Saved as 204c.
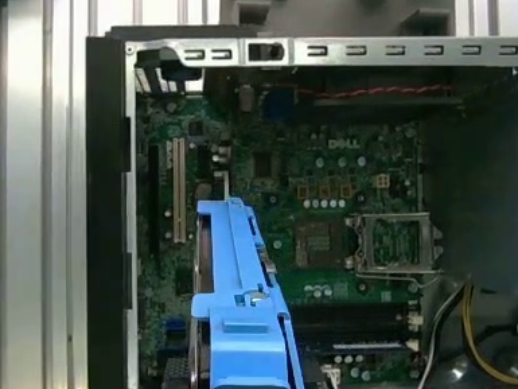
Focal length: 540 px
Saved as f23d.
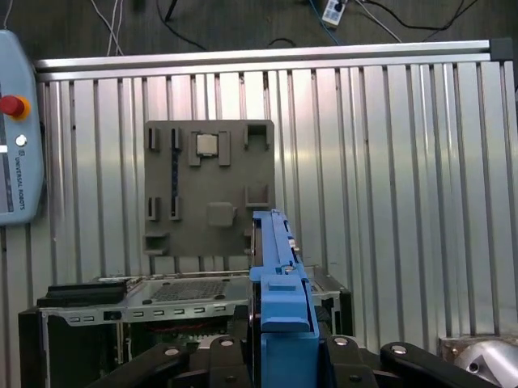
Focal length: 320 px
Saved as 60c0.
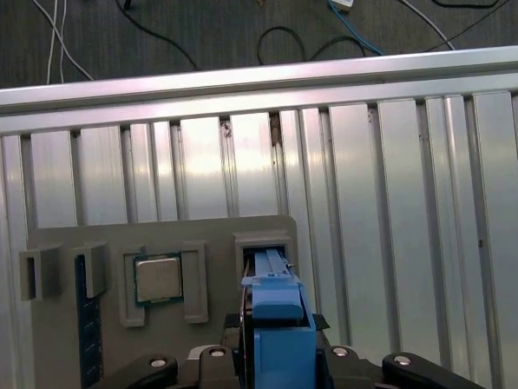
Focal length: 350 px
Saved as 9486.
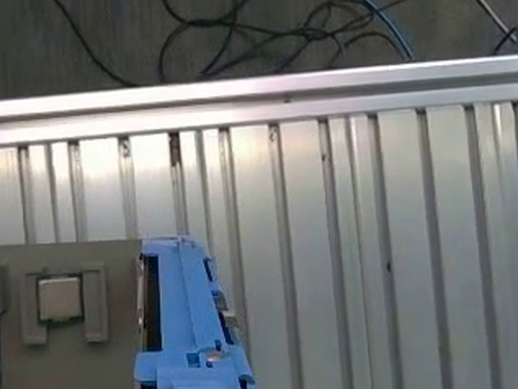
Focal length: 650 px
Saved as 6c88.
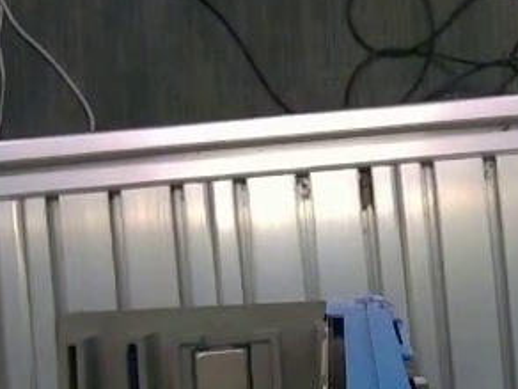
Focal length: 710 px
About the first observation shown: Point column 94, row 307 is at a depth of 28 centimetres.
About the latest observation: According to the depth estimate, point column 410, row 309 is 44 centimetres from the camera.
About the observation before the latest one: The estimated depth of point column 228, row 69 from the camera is 139 centimetres.
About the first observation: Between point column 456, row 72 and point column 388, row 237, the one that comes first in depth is point column 456, row 72.
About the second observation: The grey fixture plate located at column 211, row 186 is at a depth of 51 centimetres.
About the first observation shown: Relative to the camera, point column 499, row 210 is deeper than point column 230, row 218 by 12 centimetres.
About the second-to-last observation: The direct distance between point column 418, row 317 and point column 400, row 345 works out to 3 centimetres.
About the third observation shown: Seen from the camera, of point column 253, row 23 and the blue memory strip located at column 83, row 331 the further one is point column 253, row 23.
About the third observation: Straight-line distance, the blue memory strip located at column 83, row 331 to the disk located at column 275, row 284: 17 centimetres.
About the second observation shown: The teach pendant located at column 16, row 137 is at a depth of 48 centimetres.
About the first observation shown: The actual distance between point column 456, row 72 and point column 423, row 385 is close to 27 centimetres.
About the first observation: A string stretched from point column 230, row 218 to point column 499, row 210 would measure 21 centimetres.
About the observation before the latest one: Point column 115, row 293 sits 49 centimetres from the camera.
